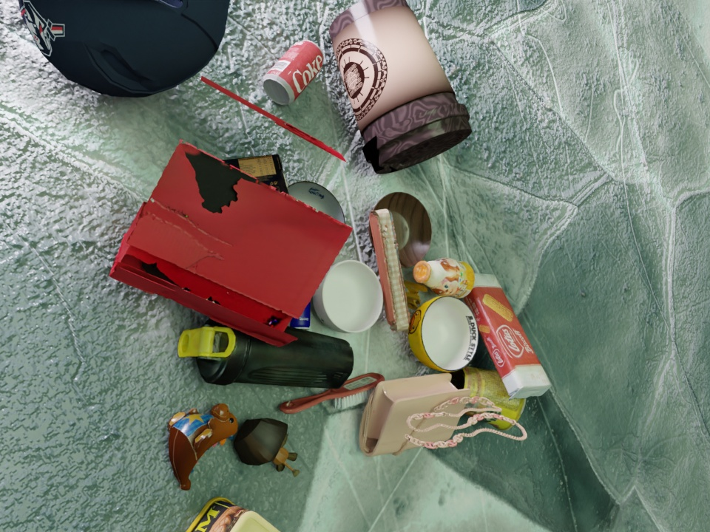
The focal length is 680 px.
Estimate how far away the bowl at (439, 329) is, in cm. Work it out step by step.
Edges: (443, 296), (443, 372)
True size across the line of sight ≈ 11.9 cm
Size in pixels = 372 − 296 = 76 px
Depth = focal length × true size / size in pixels = 680 × 11.9 / 76 = 106.5 cm
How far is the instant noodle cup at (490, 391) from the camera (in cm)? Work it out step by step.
Edges: (454, 372), (510, 427)
True size across the line of sight ≈ 12.7 cm
Size in pixels = √((510 − 454)² + (427 − 372)²) = 78 px
Depth = focal length × true size / size in pixels = 680 × 12.7 / 78 = 110.7 cm
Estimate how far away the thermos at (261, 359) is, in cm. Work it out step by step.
Edges: (178, 349), (353, 366)
True size across the line of sight ≈ 23.0 cm
Size in pixels = √((353 − 178)² + (366 − 349)²) = 176 px
Depth = focal length × true size / size in pixels = 680 × 23.0 / 176 = 88.9 cm
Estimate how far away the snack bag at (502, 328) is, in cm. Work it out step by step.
Edges: (475, 274), (536, 396)
True size across the line of sight ≈ 22.3 cm
Size in pixels = √((536 − 475)² + (396 − 274)²) = 136 px
Depth = focal length × true size / size in pixels = 680 × 22.3 / 136 = 111.5 cm
